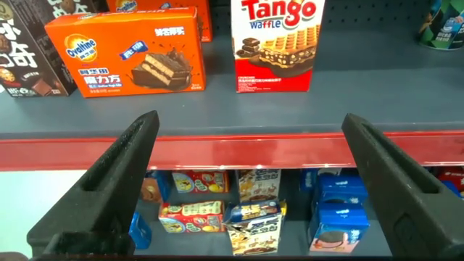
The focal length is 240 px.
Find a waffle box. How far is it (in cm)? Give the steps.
Location: (275, 43)
Edges: (233, 46), (317, 46)
Span in pixels = 317 - 233 = 84 px
True span ≈ 9.9 cm
Distance = focal length · true span / span in pixels = 240 · 9.9 / 84 = 28.3 cm
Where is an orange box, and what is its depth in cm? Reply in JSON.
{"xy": [127, 52], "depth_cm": 29.3}
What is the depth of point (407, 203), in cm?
7.7
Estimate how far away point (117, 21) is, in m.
0.270
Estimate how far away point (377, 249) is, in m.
0.550
